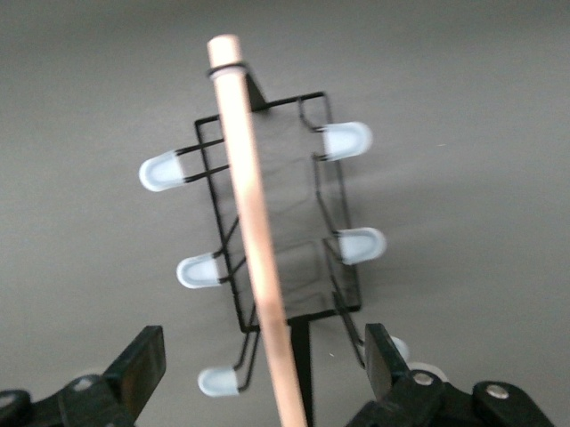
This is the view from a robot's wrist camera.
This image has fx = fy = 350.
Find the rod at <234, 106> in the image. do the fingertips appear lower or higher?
Lower.
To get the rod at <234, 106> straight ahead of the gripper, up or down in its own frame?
Up.
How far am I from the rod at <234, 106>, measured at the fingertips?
118mm.
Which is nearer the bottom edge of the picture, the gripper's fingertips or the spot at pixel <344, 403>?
The spot at pixel <344, 403>.
